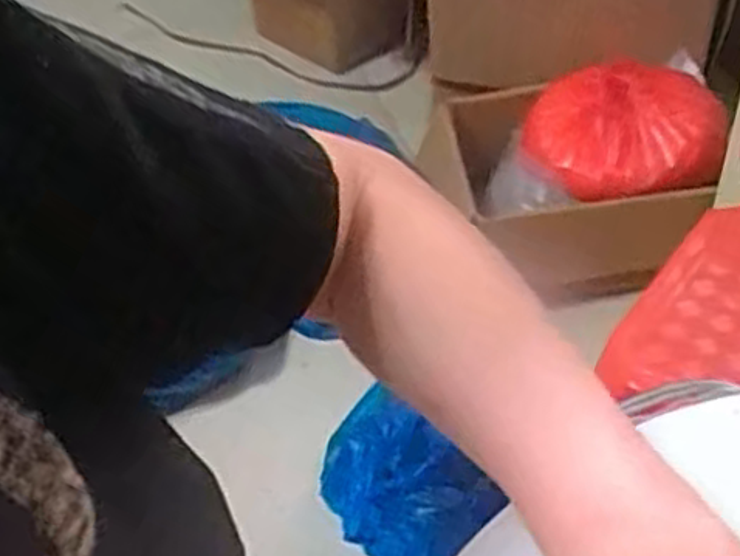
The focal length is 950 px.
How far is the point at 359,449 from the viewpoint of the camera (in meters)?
1.052

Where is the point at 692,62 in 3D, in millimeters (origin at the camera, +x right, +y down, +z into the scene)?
(496, -331, 1433)

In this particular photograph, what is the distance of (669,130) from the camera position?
1.311m

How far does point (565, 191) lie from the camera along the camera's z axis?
4.612 ft

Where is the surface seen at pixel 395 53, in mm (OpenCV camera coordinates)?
(52, -371, 1657)

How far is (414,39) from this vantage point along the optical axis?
162.3cm

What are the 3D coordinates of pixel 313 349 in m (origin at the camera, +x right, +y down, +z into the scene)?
(-0.074, 0.103, 1.367)

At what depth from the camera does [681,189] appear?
4.254 feet

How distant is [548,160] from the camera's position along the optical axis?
1406 millimetres

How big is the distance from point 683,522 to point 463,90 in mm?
1316

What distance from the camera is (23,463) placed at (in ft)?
0.895

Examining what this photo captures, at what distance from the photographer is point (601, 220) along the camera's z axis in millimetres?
1404

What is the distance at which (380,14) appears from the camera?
1.624 m
